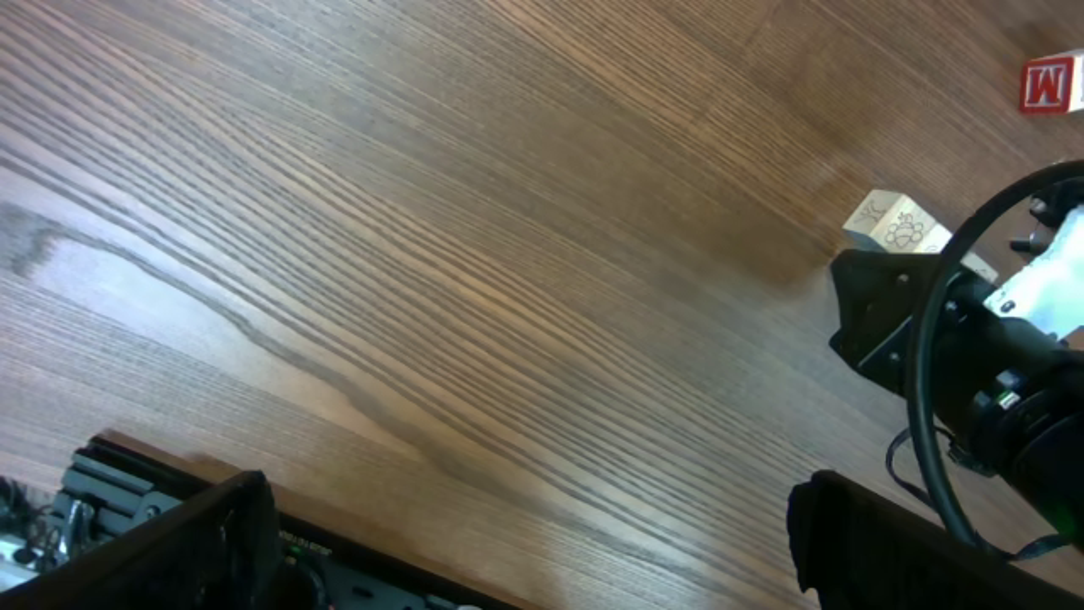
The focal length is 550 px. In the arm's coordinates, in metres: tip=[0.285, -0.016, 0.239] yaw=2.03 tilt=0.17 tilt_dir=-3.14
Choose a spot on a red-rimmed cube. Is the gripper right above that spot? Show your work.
Red-rimmed cube: at (1052, 95)
Spot straight below the gripper: (509, 240)
Error right in the image: about 0.314 m
Error up in the image: about 0.086 m
Image right, in the arm's axes = (cos(yaw), sin(yaw)) = (cos(2.03), sin(2.03)) = (-0.443, 0.896)
Image up, in the arm's axes = (-sin(yaw), cos(yaw)) = (-0.896, -0.443)
Move = error right * image right + error up * image up = 0.314 * (-0.443, 0.896) + 0.086 * (-0.896, -0.443) = (-0.216, 0.243) m
Goal = tip + move = (0.285, -0.016) + (-0.216, 0.243) = (0.069, 0.227) m
Distance to move = sqrt((-0.216)^2 + 0.243^2) = 0.325 m
Lined up (within 0.02 m)? 0.325 >= 0.02, so no
